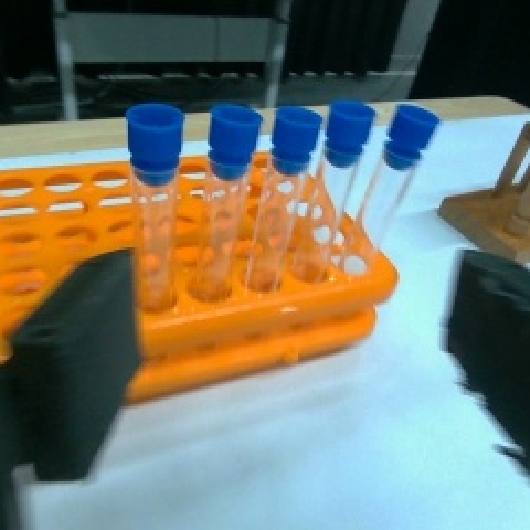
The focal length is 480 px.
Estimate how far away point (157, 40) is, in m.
1.65
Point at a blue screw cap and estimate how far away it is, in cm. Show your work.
Location: (297, 126)
Edge pixels: (287, 174), (300, 109)
Size in the image = √((300 − 287)² + (174 − 109)²) = 66 px
Physical size ≈ 2.2 cm
Distance from the camera = focal length × physical size / size in the image = 480 × 2.2 / 66 = 16.0 cm
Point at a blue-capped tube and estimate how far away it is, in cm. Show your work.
Location: (235, 120)
Edge pixels: (203, 201), (243, 206)
Size in the image = √((243 − 203)² + (206 − 201)²) = 40 px
Physical size ≈ 1.3 cm
Distance from the camera = focal length × physical size / size in the image = 480 × 1.3 / 40 = 15.6 cm
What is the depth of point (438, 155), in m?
0.44
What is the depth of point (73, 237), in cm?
21.2
